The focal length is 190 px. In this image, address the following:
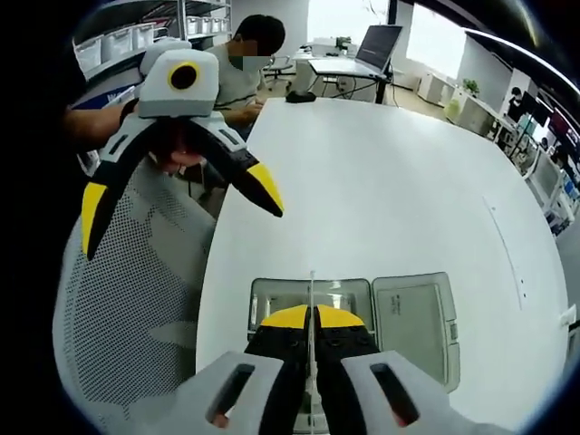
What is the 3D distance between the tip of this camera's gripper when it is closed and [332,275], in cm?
10.5

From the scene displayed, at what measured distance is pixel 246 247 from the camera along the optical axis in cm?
25.0

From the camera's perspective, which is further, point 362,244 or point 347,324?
point 362,244

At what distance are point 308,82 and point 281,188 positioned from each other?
7.541 feet

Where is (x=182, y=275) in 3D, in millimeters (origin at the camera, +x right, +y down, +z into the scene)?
(-164, 73, 214)

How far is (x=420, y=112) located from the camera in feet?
8.529

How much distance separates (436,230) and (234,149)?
1.044 ft

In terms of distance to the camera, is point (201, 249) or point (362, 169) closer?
point (201, 249)

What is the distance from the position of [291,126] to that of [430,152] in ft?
1.244

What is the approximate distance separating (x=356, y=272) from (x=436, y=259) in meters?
0.136

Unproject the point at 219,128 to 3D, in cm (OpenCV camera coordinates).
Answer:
(-8.3, -9.2, 16.0)

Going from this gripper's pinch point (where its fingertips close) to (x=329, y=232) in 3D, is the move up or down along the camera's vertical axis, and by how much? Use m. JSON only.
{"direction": "up", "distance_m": 0.040}

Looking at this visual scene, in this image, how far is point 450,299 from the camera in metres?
0.175

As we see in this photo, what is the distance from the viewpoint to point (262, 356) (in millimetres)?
57

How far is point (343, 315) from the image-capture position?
9.7 cm

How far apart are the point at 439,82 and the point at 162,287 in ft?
17.135

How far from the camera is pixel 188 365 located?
0.535 feet

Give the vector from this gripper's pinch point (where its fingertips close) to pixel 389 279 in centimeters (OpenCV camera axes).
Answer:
(8.1, 0.8, 6.0)

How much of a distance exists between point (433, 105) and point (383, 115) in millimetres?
4531

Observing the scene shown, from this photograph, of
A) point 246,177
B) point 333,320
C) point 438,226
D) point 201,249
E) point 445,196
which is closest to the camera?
point 333,320

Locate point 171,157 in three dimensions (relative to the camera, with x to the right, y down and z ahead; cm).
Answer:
(-14.4, -7.0, 16.4)

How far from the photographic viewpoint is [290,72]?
131.46 inches

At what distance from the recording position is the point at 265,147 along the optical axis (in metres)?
0.387

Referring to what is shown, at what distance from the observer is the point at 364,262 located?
0.787 ft

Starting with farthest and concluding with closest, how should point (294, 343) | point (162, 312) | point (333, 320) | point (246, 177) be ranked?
point (162, 312) > point (246, 177) > point (333, 320) > point (294, 343)

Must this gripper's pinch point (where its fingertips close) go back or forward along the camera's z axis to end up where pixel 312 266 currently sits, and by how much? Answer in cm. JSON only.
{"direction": "forward", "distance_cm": 10.9}

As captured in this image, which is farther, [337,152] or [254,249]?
[337,152]
